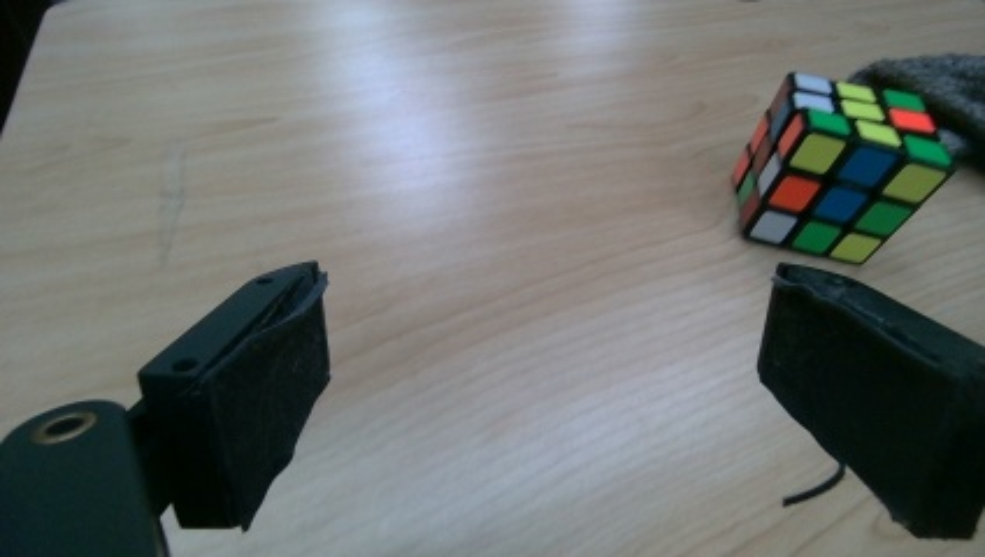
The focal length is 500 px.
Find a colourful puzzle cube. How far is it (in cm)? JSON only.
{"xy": [842, 168], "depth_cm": 19.6}
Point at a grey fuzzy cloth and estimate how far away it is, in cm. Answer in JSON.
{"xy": [946, 77], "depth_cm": 29.2}
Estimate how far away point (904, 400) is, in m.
0.07
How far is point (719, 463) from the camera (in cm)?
16.1
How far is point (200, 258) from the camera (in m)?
0.20
